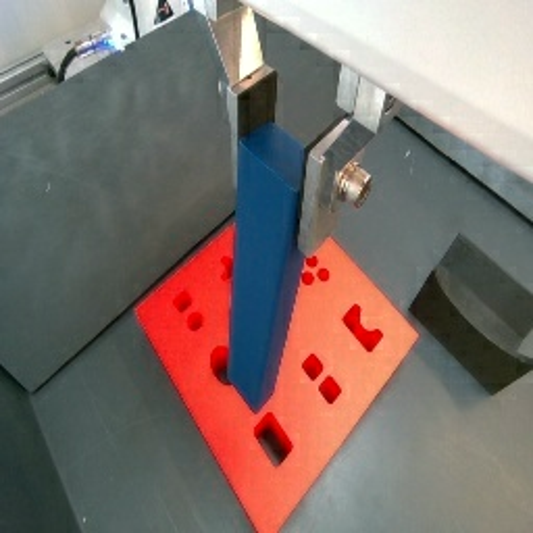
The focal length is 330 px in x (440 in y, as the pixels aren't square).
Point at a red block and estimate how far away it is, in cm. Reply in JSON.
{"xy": [344, 342], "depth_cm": 36.0}
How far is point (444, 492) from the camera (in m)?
0.342
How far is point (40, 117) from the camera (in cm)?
36.0
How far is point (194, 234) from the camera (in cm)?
46.2
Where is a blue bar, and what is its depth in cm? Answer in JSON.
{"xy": [269, 261], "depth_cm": 15.4}
